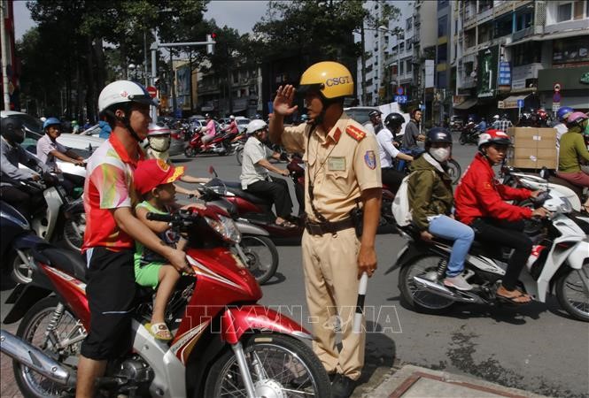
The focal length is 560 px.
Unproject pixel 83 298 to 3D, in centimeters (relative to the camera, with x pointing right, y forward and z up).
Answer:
(-112, 296, -53)

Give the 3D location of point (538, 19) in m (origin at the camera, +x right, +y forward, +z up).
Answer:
(16.93, 38.91, 12.47)

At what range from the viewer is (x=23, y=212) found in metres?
6.45

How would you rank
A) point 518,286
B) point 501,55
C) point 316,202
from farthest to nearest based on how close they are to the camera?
point 501,55 → point 518,286 → point 316,202

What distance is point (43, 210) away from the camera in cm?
675

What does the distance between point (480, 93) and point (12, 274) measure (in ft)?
151

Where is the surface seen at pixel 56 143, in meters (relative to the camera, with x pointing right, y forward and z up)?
(-3.36, 7.89, 0.78)

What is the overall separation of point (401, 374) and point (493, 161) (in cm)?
202

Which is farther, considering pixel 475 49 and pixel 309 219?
pixel 475 49

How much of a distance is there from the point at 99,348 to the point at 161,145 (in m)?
3.78

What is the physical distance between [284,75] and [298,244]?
195 feet

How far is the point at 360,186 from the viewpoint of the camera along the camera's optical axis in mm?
3133

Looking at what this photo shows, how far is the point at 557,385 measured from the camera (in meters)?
3.56

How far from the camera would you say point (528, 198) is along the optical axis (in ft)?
16.5

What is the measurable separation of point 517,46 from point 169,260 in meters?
44.9

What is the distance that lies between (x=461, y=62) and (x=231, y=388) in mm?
54377

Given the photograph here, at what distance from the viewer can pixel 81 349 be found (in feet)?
9.20

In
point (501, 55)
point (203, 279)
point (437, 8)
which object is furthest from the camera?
point (437, 8)

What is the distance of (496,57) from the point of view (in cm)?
4412

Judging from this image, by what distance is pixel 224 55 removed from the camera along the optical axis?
2653 inches

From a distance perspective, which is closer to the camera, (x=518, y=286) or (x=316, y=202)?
(x=316, y=202)

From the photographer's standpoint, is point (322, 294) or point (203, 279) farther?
point (322, 294)

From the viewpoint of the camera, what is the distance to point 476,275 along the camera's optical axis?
4684mm
